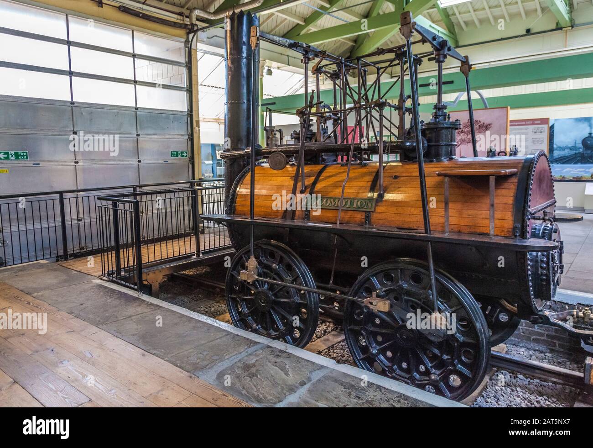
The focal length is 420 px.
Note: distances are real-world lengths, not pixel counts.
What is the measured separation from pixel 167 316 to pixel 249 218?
129cm

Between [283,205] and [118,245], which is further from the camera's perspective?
[118,245]

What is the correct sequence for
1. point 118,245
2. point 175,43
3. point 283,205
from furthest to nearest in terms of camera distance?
point 175,43
point 118,245
point 283,205

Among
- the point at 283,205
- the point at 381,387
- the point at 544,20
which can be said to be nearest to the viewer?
the point at 381,387

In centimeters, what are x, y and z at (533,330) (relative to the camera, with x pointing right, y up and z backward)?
(260, -117, -461)

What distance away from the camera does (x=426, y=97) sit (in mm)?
17984

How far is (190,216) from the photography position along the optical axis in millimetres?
9961

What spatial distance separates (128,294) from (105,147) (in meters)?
4.59

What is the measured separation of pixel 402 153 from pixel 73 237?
6516mm

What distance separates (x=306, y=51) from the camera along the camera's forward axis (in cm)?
442

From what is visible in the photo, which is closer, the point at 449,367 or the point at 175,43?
the point at 449,367

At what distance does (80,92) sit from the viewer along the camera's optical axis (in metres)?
8.01

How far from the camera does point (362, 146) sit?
3859 millimetres

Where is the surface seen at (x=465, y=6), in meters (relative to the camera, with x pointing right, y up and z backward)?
(5.37, 6.90, -13.32)

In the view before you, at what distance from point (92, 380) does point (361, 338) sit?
2.13 meters

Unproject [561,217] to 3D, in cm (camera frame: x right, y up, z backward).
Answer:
(314, 8, -497)

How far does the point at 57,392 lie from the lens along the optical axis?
2.80m

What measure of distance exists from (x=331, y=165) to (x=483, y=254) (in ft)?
5.76

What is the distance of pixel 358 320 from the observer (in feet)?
12.1

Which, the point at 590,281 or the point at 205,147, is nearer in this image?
the point at 590,281

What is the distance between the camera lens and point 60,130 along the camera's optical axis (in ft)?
25.3

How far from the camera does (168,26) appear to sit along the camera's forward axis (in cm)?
939
